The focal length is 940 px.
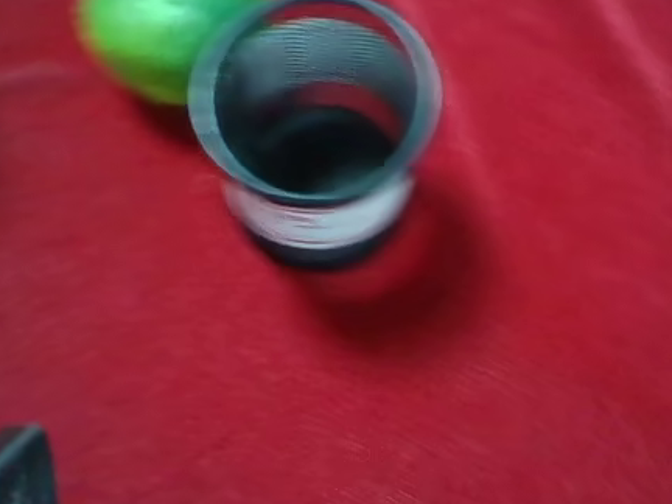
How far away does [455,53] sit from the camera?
0.462 m

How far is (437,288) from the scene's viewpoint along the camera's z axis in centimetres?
42.9

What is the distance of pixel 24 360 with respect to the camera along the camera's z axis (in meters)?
0.419

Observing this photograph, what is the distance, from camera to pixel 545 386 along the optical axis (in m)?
0.416

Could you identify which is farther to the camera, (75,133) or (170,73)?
(75,133)

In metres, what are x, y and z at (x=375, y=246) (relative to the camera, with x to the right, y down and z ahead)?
(0.018, -0.002, 0.426)

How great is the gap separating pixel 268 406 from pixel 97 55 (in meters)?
0.170

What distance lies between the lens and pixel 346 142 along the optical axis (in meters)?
0.439

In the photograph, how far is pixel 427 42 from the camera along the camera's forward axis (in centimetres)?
46.3

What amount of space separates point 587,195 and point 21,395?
0.879ft

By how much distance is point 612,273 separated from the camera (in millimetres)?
431

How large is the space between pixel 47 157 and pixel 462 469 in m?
0.234

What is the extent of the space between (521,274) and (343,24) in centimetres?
14.1

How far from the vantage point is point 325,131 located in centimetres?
44.0

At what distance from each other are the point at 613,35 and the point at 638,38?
0.041ft

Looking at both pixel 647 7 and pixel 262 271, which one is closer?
pixel 262 271

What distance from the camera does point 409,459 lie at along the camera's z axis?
1.336 ft

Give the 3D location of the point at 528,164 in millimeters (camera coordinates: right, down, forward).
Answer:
(91, -42, 446)

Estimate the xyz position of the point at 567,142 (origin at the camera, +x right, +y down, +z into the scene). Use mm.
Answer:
(111, -53, 449)

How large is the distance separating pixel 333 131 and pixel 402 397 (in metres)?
0.126

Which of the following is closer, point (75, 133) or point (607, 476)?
point (607, 476)
